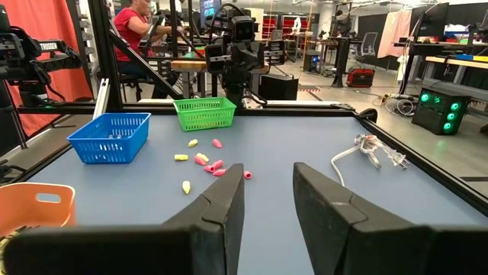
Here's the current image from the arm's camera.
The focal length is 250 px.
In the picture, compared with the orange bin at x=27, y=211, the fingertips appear higher.
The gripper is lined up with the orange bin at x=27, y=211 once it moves 11.0 inches left and 5.4 inches down.
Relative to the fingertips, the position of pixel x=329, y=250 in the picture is lower.
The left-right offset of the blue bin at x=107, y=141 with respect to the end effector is 10.0 inches left.
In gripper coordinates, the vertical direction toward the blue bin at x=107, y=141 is down.
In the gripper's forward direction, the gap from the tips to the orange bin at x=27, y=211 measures 6.2 inches.
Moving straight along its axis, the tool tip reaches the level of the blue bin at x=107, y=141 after 12.4 inches.
